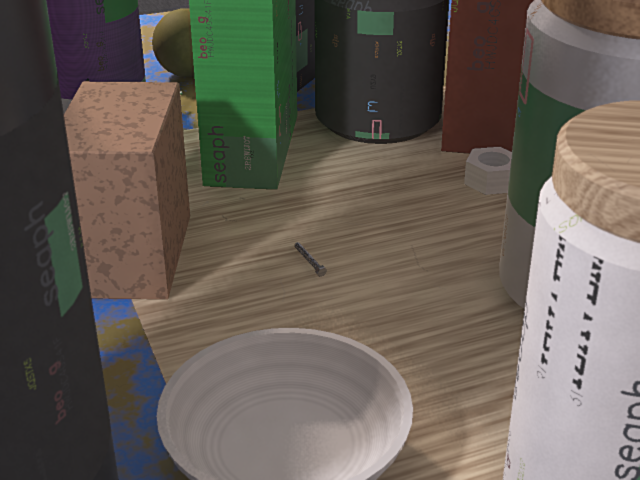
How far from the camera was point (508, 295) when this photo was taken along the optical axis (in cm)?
43.7

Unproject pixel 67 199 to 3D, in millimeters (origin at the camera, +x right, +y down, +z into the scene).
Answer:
(-64, -10, 254)

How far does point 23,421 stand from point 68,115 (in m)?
0.198

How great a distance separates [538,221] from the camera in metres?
0.274

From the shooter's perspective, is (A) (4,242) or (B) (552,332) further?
(B) (552,332)

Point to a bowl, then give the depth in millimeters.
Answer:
(285, 409), 368 millimeters

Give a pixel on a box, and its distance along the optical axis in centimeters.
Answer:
(129, 185), 40.4 centimeters

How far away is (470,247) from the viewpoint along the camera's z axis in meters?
0.470

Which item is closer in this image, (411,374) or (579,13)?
(579,13)

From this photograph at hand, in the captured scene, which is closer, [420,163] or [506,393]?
[506,393]

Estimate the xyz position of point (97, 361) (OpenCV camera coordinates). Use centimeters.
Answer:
(-6.4, 3.5, 28.8)

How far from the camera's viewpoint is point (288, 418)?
36.4 centimetres

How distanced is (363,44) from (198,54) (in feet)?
0.308

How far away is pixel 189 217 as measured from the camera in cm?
49.0

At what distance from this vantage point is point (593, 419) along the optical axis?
10.78 inches

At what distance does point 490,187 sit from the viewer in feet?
1.672

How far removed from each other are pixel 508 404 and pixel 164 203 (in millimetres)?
163

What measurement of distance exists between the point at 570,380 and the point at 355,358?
0.371 feet

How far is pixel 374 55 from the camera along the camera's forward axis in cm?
52.8
